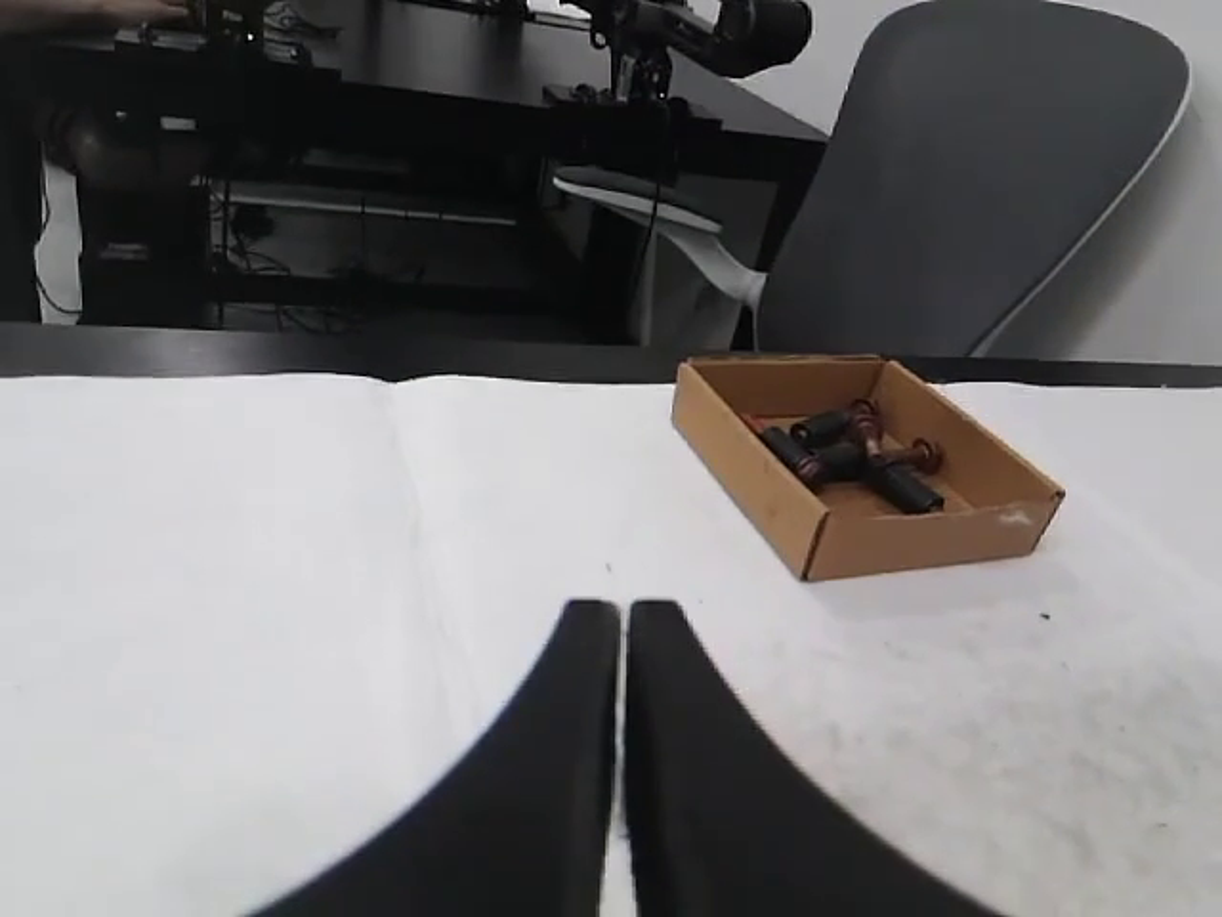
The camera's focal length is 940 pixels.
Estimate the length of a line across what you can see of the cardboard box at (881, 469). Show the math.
Physical size ≈ 17.1 cm
Edge pixels: (708, 467), (1038, 471)
Apparent size = √((1038 - 708)² + (471 - 467)²) = 330 px
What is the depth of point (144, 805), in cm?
27.4
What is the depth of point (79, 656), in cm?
31.9
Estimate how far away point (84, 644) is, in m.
0.323
